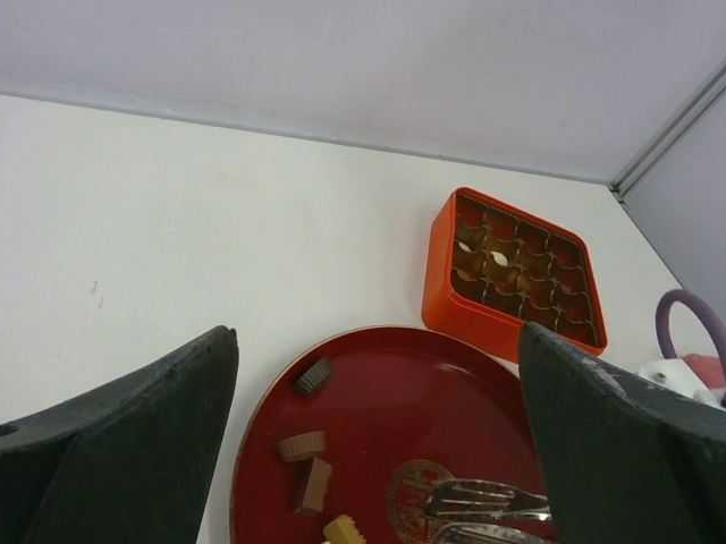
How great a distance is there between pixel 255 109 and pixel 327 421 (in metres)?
0.404

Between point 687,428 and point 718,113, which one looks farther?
point 718,113

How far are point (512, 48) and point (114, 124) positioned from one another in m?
0.488

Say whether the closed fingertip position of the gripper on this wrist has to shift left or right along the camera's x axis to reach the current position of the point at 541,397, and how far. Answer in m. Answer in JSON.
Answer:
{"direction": "right", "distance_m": 0.042}

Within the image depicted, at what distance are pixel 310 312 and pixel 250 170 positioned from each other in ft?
0.644

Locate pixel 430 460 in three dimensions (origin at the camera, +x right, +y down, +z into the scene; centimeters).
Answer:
(5.6, 15.5, 39.9)

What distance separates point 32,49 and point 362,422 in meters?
0.490

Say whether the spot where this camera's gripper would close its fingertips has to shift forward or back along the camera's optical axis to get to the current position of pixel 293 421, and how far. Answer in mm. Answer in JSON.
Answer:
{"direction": "forward", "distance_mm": 231}

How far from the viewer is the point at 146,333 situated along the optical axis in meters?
0.391

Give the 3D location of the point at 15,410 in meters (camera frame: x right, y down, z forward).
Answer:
(-0.227, 0.091, 0.327)

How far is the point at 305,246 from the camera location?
1.675 feet

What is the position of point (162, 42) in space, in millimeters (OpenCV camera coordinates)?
(-212, -244, 526)

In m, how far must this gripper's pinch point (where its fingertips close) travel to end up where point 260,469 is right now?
0.242

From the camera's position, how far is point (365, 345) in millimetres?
443

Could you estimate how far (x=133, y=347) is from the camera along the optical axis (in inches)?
14.97

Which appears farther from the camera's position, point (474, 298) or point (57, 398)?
point (474, 298)

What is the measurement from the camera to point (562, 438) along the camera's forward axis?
110 millimetres

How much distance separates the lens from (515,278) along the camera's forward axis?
21.07 inches

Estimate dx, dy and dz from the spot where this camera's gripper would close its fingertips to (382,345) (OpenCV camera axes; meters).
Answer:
(0.014, 0.048, 0.302)

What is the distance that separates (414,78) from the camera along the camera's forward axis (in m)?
0.631

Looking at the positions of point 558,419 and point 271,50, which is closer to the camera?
point 558,419

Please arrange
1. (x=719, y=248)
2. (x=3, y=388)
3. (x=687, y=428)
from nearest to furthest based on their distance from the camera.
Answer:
(x=687, y=428)
(x=3, y=388)
(x=719, y=248)

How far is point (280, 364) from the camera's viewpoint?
1.355 ft

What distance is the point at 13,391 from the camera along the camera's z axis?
1.095ft

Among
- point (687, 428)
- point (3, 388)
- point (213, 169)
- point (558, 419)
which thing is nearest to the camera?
point (687, 428)

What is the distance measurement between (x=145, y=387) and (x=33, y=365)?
31.6 centimetres

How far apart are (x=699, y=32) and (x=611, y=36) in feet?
0.486
